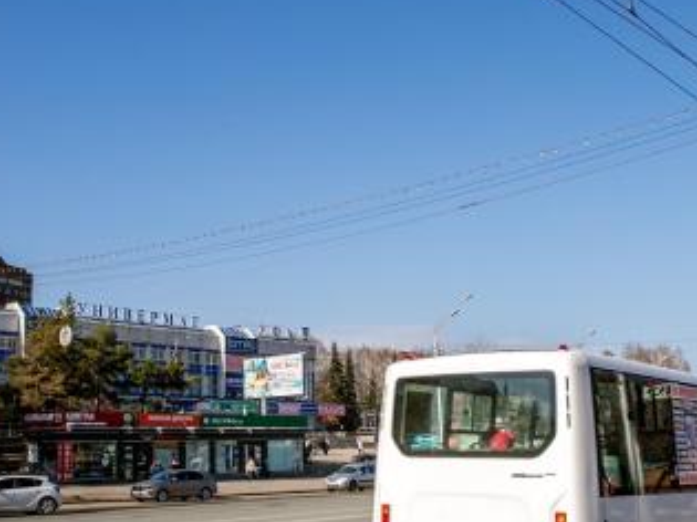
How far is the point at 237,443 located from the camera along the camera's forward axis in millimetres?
68796

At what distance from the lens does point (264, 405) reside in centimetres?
7086

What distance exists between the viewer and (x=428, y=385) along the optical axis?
9.11 meters

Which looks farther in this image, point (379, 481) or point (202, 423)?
point (202, 423)

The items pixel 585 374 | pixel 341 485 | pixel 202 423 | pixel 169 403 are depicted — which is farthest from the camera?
pixel 169 403

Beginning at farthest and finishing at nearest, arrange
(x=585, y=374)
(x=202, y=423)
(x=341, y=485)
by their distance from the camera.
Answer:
(x=202, y=423) > (x=341, y=485) > (x=585, y=374)

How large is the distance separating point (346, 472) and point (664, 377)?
154 ft

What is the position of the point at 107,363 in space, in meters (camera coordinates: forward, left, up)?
(65.42, 15.39, -6.62)

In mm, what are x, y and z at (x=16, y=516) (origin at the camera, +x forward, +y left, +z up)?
(35576, 11486, -8886)

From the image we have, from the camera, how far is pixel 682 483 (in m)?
9.35

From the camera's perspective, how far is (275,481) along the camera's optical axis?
217 feet

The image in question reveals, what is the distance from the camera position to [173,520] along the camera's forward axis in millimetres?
28737

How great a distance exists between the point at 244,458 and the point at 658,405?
61.8m

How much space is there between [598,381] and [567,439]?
2.29ft

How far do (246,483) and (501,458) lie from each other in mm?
57209

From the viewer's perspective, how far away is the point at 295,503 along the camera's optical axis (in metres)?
40.1

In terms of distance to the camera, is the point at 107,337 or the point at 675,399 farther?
the point at 107,337

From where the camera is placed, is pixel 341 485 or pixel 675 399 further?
pixel 341 485

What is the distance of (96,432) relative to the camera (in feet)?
190

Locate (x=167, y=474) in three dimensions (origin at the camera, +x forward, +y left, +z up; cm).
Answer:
(4664, 828, -980)

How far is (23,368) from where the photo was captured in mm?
64161

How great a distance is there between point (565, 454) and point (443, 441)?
4.03ft

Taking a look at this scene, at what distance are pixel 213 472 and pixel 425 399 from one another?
59.5 metres
